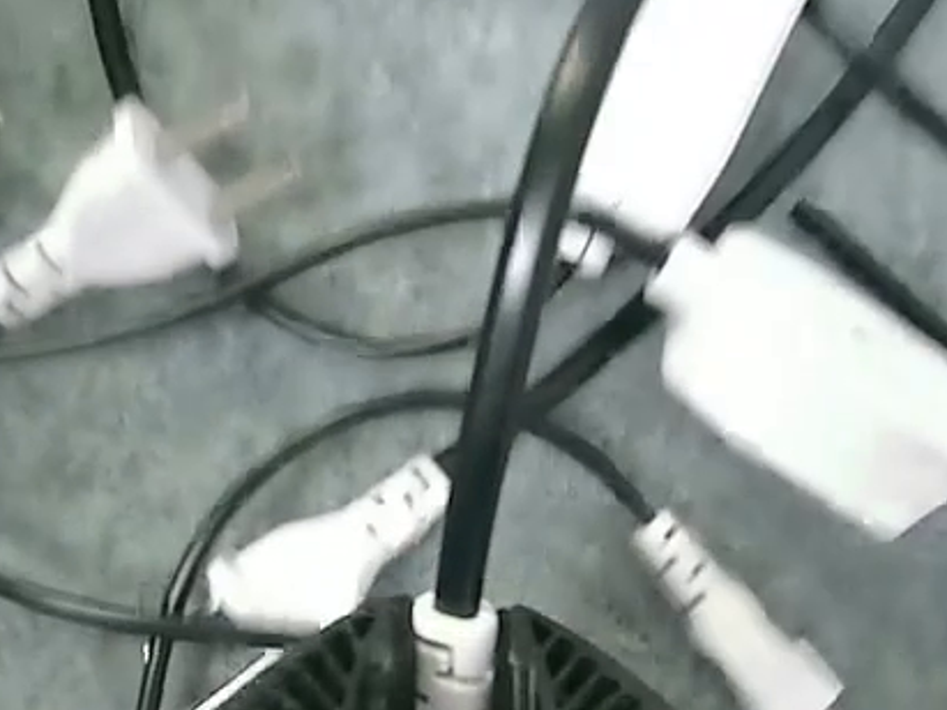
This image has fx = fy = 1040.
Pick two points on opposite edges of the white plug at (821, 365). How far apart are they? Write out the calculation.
Physical span: about 3.3 cm
Edges: (756, 458), (869, 298)
Apparent span = sqrt((869 - 756)^2 + (458 - 298)^2) = 196 px
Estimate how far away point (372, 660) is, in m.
0.113
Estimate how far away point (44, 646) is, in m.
0.161
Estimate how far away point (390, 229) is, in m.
0.172
